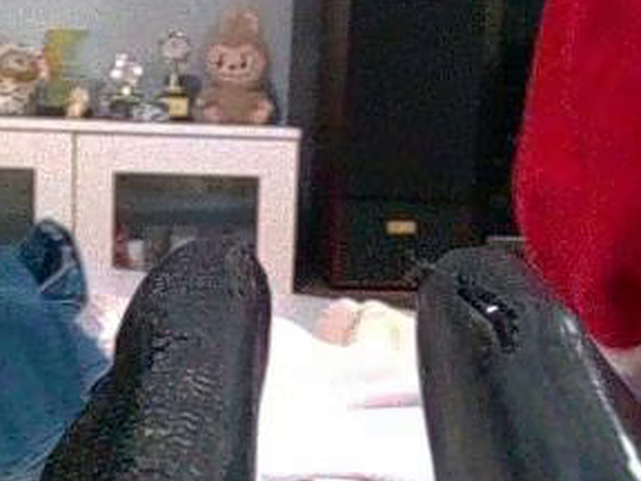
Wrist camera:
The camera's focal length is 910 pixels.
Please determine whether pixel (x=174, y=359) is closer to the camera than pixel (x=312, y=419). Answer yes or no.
Yes
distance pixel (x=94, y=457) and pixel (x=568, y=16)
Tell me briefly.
roughly 318 millimeters
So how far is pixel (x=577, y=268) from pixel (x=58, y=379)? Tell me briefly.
Roughly 287 millimeters in a straight line.
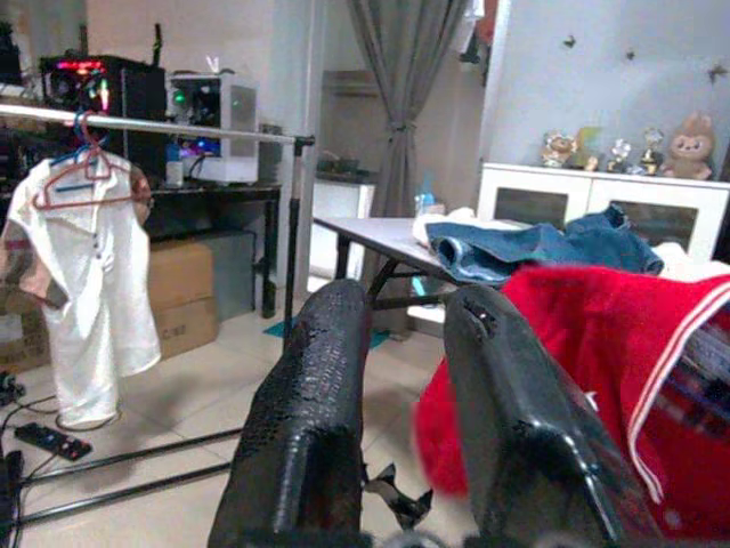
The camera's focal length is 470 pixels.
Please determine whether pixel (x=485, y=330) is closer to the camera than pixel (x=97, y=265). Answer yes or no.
Yes
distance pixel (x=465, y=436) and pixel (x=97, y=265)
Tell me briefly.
roughly 1127 millimeters
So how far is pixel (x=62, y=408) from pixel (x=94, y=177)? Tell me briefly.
Roughly 515 millimeters in a straight line.
